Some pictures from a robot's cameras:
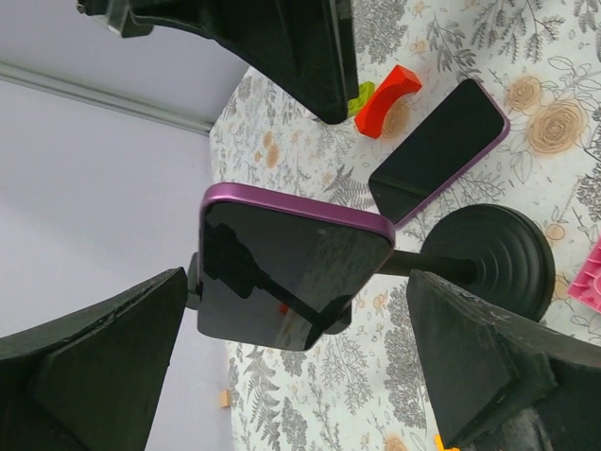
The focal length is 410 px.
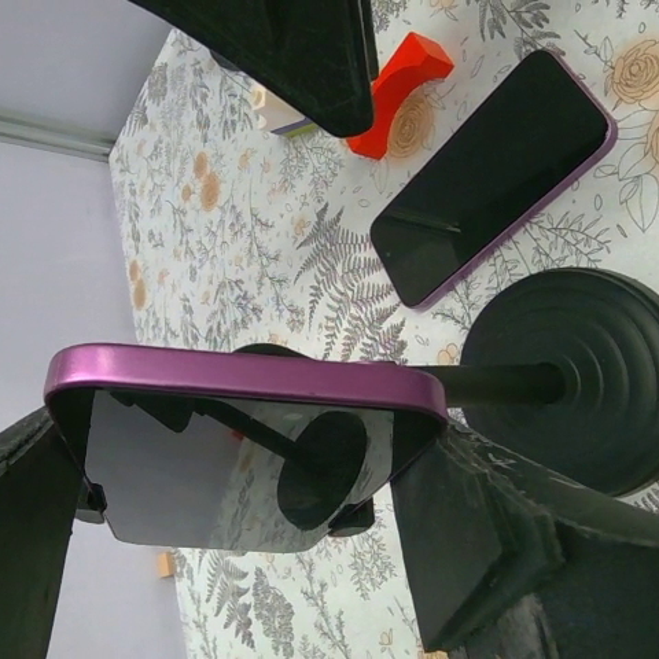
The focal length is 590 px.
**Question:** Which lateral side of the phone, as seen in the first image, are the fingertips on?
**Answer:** left

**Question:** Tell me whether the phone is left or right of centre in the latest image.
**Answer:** right

